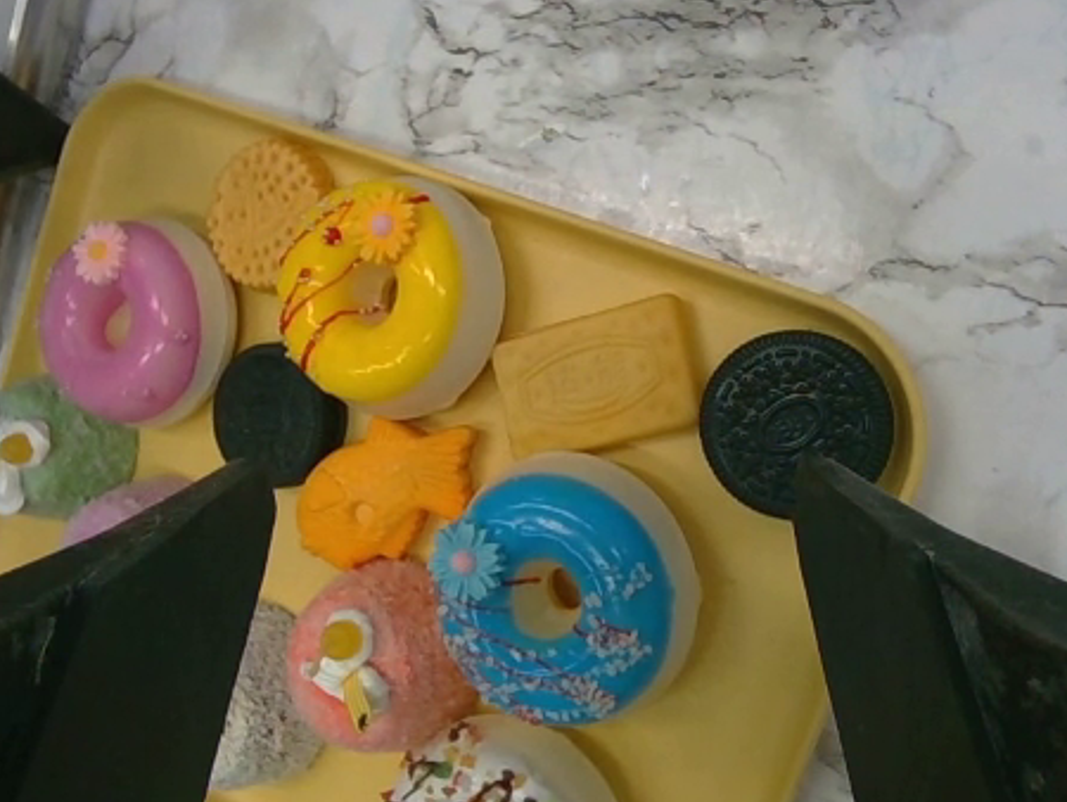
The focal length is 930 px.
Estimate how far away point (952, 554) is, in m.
0.10
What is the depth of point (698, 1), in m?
0.25
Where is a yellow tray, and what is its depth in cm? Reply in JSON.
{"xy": [700, 767], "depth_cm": 24.0}
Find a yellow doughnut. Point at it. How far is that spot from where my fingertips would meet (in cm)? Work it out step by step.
Where the fingertips would meet: at (530, 482), depth: about 14.9 cm
Yellow doughnut: at (390, 281), depth: about 25.8 cm
Forward = object depth - fingertip depth = 25.8 - 14.9 = 10.9 cm
Right of the fingertips: about -4.3 cm
Down from the fingertips: about -4.1 cm
Distance = sqrt(forward^2 + right^2 + down^2) = sqrt(10.9^2 + (-4.3)^2 + (-4.1)^2) = 12.4 cm
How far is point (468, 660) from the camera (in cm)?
23.4
